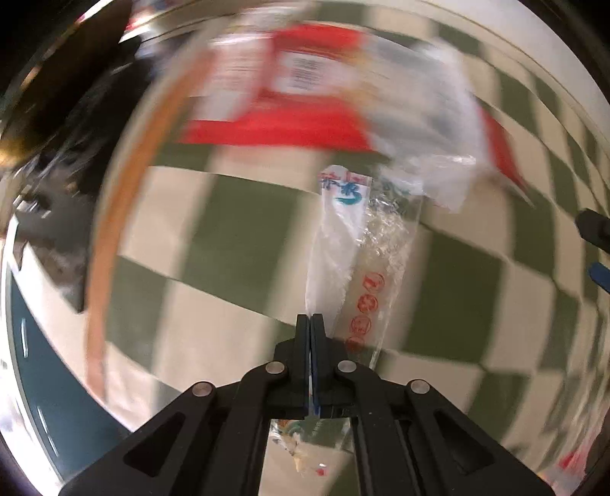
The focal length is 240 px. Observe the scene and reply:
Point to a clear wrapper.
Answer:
(354,244)

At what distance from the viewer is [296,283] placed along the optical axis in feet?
0.498

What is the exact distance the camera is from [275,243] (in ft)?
0.508

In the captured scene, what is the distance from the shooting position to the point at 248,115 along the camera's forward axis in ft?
0.534

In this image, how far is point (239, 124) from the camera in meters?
0.162

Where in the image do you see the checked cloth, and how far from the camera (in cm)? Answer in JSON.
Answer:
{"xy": [236, 244], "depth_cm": 15.7}

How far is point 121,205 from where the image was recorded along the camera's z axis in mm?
173

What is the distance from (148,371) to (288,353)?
0.511 feet

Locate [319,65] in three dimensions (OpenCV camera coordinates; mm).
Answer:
(12, -185, 165)

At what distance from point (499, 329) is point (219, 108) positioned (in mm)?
307

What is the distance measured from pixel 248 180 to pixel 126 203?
0.134 metres

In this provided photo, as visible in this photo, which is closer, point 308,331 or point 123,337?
point 308,331

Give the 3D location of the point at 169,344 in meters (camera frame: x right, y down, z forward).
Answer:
(-0.110, 0.068, 0.154)

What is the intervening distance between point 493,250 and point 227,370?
0.226 meters

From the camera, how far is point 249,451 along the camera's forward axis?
0.042 metres

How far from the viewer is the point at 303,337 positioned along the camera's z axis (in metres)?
0.101

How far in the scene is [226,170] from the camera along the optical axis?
0.537 feet

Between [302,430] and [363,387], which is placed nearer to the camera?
[363,387]

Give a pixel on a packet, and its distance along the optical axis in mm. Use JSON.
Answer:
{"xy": [289, 95], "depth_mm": 163}

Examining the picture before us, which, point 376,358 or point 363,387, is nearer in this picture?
point 363,387
